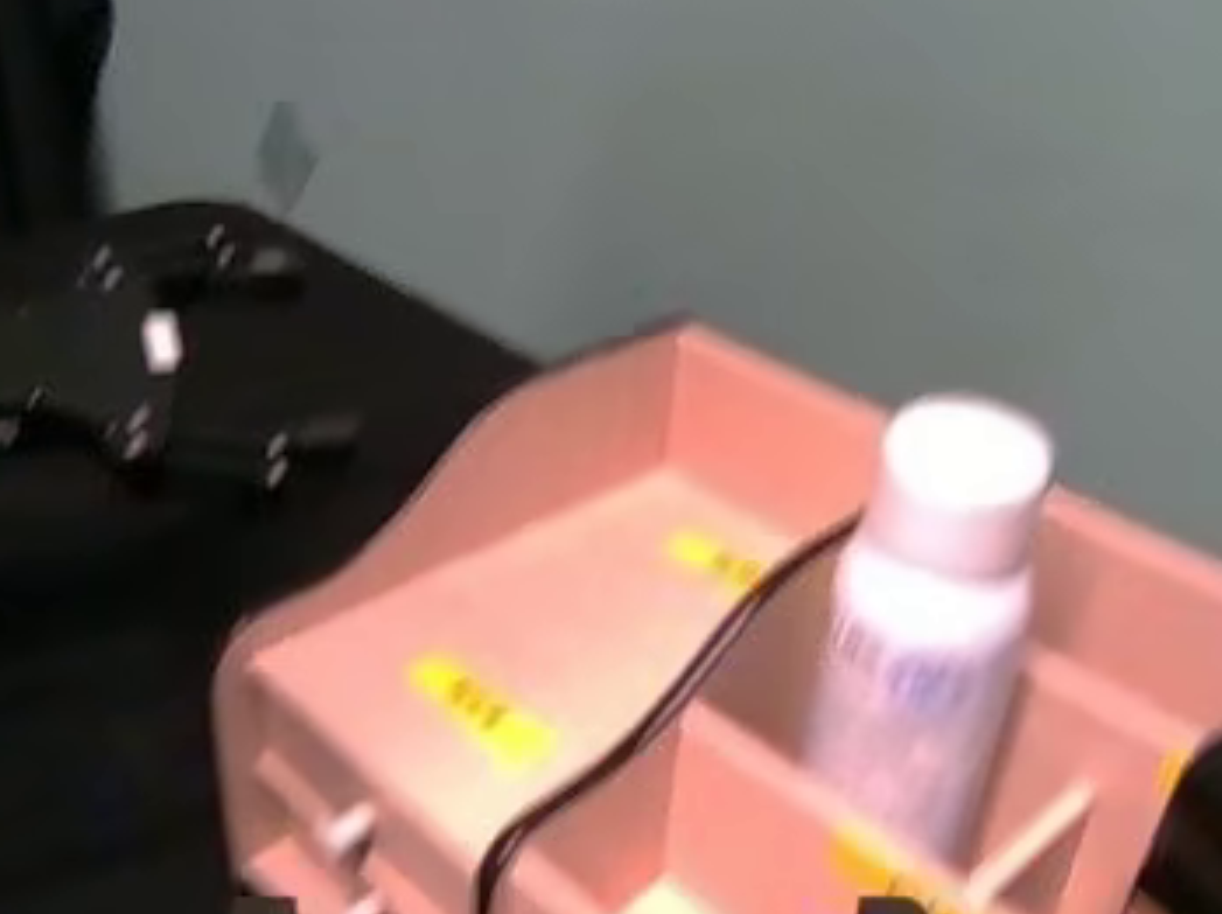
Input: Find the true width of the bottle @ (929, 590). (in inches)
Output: roughly 1.6 in
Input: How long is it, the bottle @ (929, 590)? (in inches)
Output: roughly 4.0 in
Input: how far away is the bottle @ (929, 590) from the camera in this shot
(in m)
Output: roughly 0.289 m
